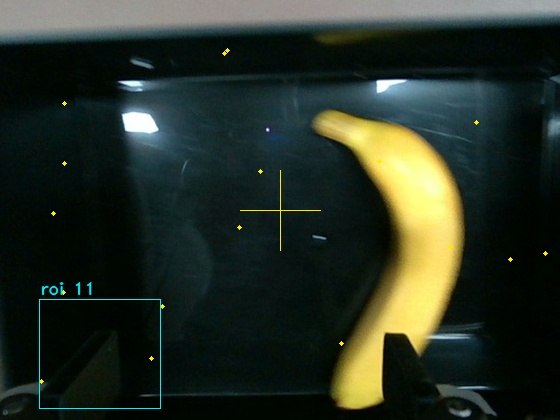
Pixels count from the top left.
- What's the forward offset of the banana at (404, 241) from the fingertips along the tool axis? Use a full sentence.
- To be level with the banana at (404, 241), the gripper must still advance 9.7 cm.
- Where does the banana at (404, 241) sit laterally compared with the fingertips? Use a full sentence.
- Measured left/right from the fingertips, the banana at (404, 241) sits 8.2 cm right.
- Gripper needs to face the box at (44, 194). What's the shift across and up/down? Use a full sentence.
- Centering the claw on the box at (44, 194) means moving it 11.9 cm left and 5.1 cm up.
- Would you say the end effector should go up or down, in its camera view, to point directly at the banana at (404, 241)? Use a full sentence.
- Per the wrist feed, pointing the jaws at the banana at (404, 241) needs a move up.
